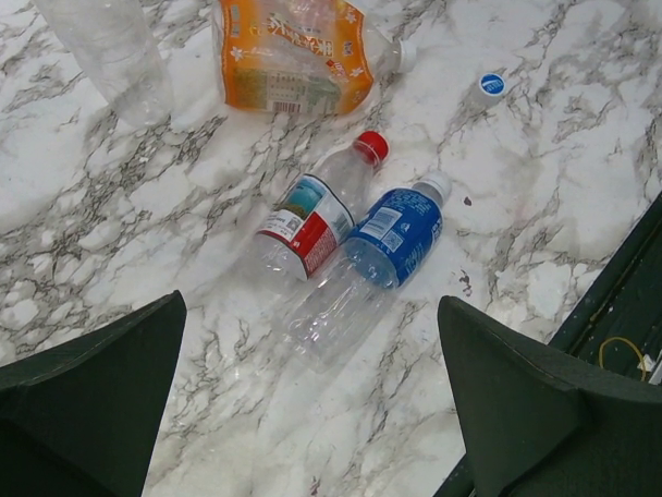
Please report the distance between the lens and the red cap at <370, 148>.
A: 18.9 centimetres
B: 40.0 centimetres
B
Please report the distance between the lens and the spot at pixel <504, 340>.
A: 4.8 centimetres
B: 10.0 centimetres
B
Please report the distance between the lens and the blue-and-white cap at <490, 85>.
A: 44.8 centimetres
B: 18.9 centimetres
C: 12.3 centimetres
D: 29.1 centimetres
A
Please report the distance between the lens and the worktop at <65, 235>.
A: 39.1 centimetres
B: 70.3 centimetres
A
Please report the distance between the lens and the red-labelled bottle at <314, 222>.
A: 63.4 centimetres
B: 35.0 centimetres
B
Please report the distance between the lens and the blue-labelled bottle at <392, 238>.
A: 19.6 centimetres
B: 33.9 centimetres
B
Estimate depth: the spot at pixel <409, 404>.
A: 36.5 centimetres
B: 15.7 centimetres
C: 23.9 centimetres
A
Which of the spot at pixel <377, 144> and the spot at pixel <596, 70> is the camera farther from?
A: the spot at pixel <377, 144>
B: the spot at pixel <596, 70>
B
